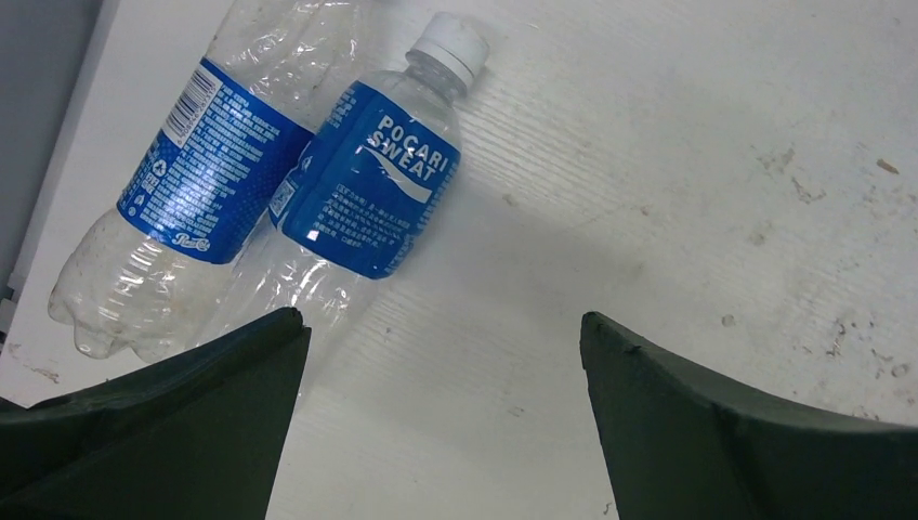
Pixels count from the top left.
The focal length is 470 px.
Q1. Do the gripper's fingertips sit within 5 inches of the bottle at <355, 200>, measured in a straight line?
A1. yep

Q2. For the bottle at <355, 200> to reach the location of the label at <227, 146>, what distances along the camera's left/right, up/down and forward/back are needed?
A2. left by 2.2 inches, then up by 0.9 inches, then forward by 0.2 inches

